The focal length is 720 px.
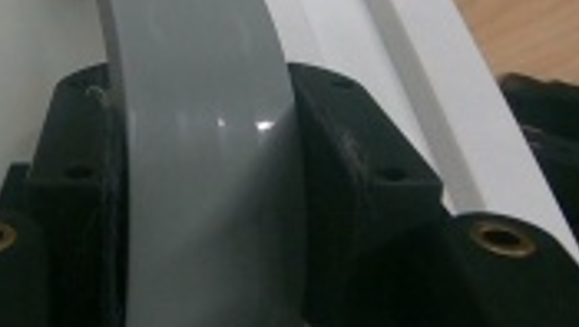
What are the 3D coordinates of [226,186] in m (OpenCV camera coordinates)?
(-0.008, 0.003, 0.085)

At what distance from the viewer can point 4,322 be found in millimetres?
58

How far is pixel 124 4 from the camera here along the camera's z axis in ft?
0.290

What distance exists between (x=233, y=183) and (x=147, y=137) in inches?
0.46

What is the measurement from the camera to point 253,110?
0.295ft

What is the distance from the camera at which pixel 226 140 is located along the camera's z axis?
8.7 cm

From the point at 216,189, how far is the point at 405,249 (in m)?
0.021

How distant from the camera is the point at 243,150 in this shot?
88 millimetres

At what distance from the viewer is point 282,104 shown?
0.092 metres

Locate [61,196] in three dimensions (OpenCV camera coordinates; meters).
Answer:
(-0.024, 0.004, 0.074)

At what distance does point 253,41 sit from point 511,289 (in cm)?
4.3

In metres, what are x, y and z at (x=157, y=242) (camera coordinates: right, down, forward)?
(-0.015, 0.009, 0.080)

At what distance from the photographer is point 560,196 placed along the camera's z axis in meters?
0.266

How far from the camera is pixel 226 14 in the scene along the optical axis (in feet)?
0.312

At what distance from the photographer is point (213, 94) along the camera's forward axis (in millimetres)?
88
